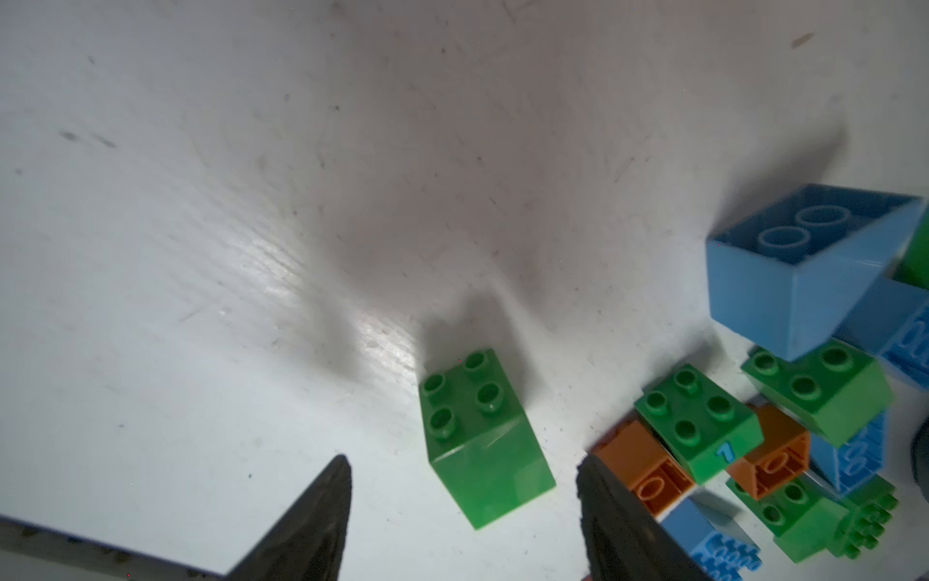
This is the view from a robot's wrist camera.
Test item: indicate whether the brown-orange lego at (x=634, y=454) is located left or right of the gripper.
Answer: Right!
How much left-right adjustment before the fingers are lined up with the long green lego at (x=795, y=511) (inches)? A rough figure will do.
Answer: Roughly 7 in to the right for the long green lego at (x=795, y=511).
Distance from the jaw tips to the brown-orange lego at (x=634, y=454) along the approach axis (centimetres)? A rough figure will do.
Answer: 3 cm more.
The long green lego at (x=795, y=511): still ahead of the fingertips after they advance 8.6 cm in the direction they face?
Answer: No.
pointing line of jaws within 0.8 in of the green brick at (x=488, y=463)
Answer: Yes.
